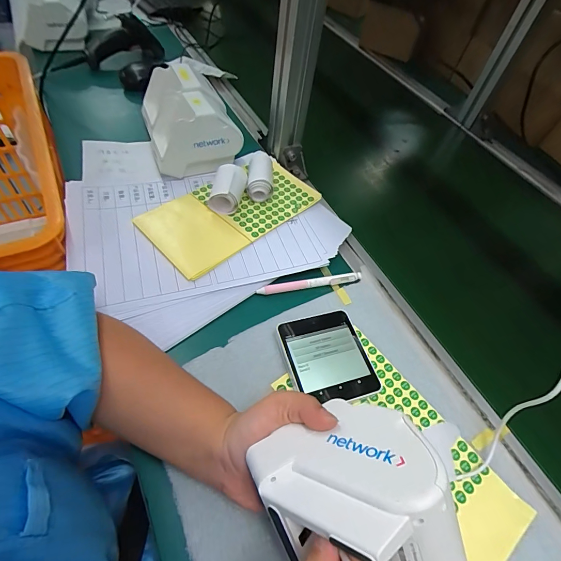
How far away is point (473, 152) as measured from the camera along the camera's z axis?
713 millimetres

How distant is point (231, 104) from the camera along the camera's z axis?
675mm

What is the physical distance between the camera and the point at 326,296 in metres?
0.42

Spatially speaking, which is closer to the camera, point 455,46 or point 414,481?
point 414,481

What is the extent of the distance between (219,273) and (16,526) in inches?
10.84

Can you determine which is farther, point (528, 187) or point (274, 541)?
point (528, 187)

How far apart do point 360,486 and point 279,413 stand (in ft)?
0.25

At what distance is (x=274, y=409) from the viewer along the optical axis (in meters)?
0.25

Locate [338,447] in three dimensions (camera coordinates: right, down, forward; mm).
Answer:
(37, 106, 216)

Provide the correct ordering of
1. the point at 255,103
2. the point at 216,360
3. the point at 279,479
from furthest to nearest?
the point at 255,103, the point at 216,360, the point at 279,479

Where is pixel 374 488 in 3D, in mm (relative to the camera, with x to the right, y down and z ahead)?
(51, 114, 186)

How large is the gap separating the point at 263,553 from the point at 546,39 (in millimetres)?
794

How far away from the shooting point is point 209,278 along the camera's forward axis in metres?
0.40

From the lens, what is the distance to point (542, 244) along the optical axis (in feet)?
2.13

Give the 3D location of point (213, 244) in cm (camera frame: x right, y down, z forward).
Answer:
(-8.4, -4.5, 43.0)

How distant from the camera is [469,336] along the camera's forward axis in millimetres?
754

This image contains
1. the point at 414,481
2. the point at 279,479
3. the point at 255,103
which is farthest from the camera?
the point at 255,103

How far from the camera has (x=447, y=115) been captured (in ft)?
2.42

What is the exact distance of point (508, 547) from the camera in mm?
280

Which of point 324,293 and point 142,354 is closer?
point 142,354

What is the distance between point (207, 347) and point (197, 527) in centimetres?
15.4

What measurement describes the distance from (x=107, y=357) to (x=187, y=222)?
21.7 centimetres

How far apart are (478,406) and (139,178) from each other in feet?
1.69
